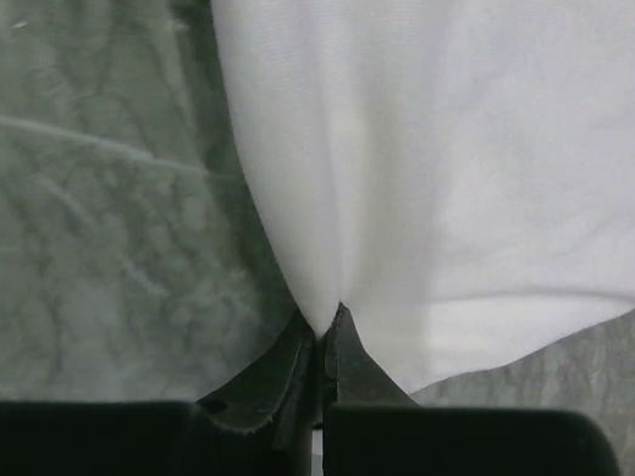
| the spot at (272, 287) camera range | 15 centimeters |
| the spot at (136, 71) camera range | 12 centimeters |
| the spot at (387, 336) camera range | 17 centimeters |
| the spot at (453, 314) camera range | 17 centimeters |
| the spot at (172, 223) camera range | 14 centimeters |
